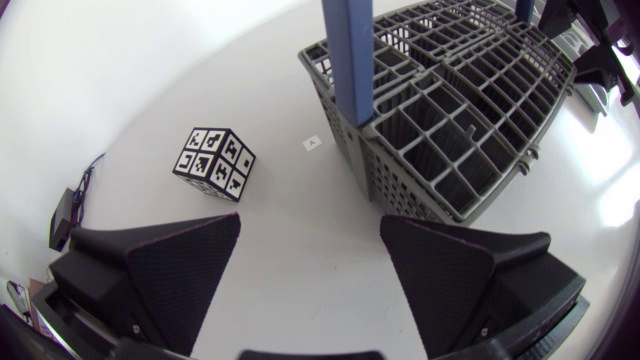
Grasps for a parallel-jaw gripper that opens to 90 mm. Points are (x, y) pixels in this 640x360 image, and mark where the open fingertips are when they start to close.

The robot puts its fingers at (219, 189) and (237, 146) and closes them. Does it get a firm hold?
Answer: No

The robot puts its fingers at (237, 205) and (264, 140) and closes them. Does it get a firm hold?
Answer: No

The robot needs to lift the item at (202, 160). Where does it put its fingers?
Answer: [[200, 200], [238, 132]]

